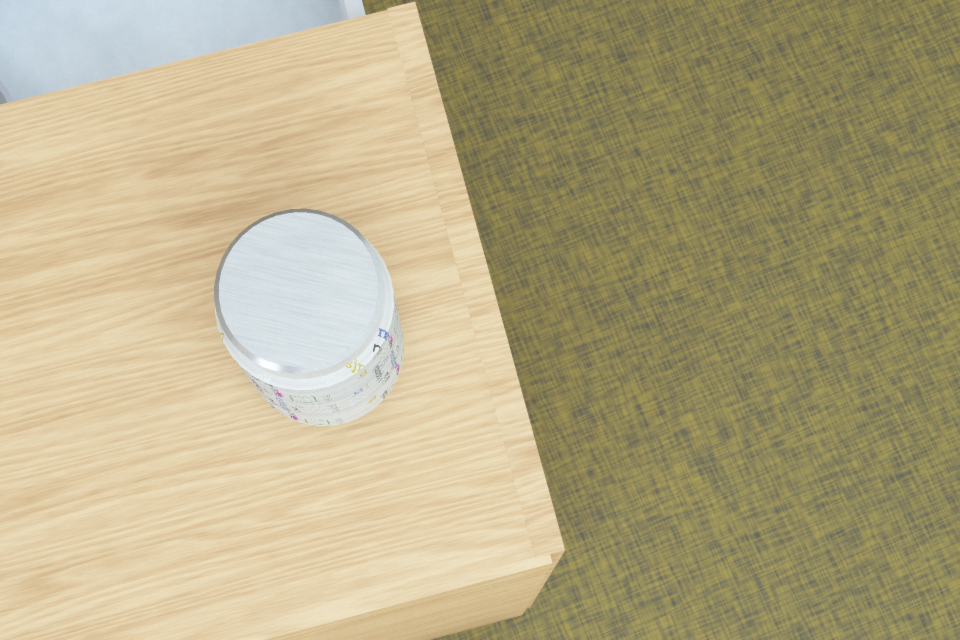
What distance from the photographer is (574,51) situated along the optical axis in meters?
1.187

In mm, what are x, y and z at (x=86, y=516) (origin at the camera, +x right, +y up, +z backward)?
(-158, -79, -645)

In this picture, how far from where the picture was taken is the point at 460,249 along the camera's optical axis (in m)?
0.670

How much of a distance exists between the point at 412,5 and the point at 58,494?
255mm

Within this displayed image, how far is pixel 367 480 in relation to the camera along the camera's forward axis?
648mm

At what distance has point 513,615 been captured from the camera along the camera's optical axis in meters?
1.063

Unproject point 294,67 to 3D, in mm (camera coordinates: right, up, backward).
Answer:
(-80, 108, -688)

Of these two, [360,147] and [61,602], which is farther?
[360,147]

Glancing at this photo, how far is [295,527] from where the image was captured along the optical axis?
2.113ft

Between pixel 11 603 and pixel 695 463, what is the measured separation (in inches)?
23.12

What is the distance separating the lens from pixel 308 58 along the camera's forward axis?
68.9 centimetres

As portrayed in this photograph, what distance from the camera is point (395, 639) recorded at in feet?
3.105

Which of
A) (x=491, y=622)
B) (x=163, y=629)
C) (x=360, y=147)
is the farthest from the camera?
(x=491, y=622)

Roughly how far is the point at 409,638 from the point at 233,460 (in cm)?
36.6

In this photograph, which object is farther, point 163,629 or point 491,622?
point 491,622

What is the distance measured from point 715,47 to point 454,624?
0.486 meters

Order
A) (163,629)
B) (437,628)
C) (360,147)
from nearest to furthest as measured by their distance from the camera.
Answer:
(163,629) < (360,147) < (437,628)

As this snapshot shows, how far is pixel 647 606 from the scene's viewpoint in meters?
1.096

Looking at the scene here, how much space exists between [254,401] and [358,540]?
7.1 centimetres

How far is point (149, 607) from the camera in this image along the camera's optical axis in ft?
2.090

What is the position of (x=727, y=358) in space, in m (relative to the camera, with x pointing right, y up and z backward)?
(0.175, -0.027, -1.135)

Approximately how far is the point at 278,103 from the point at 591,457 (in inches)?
19.74
